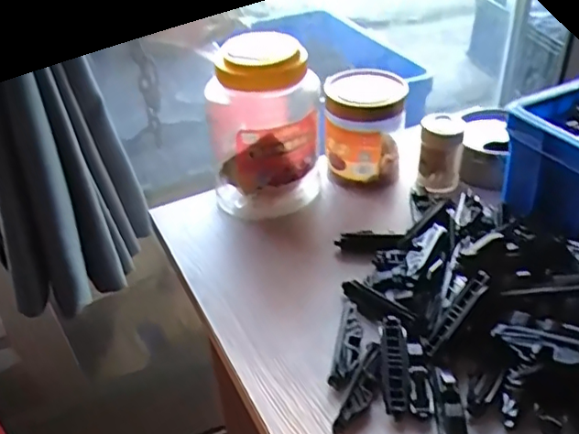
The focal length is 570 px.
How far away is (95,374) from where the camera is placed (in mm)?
1380

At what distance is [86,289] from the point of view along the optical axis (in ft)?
1.97

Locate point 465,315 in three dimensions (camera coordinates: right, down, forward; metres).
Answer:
(0.132, 0.074, 0.428)

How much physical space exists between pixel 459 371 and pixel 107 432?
1178mm

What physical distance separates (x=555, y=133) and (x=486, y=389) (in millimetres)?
213

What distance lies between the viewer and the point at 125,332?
134.7 cm

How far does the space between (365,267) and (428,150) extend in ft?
0.55

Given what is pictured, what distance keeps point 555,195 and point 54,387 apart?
3.787 ft

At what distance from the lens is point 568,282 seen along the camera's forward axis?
1.371 ft

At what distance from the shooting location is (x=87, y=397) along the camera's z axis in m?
1.36

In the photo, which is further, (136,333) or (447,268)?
(136,333)

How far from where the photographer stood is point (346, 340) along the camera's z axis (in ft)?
1.47

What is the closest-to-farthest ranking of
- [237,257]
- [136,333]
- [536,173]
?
[536,173], [237,257], [136,333]

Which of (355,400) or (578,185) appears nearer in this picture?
(355,400)

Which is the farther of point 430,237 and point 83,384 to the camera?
point 83,384

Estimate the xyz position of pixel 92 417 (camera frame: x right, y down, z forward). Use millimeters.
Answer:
(-473, 480, 1370)

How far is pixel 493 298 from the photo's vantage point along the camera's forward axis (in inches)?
16.92

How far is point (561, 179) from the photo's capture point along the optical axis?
0.48 meters

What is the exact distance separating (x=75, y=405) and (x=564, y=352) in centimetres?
126.1

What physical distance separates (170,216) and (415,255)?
258 mm

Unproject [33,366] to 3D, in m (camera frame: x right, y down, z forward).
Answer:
(-0.516, 0.302, 1.152)

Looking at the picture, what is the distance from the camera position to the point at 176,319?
1277mm

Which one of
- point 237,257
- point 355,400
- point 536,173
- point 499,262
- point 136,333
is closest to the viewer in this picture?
point 355,400
